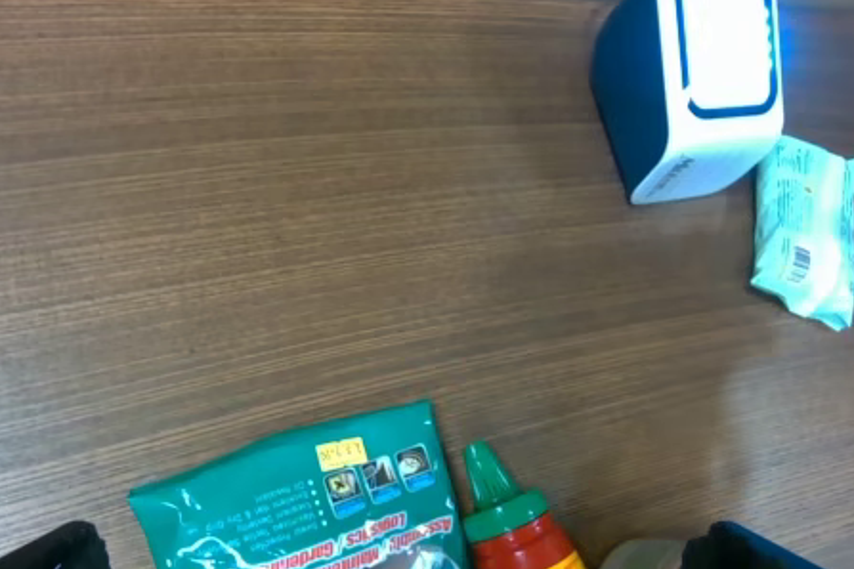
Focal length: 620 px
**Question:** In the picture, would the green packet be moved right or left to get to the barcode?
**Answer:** right

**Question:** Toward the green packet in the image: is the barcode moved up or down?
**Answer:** down

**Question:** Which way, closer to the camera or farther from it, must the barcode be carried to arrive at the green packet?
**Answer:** closer

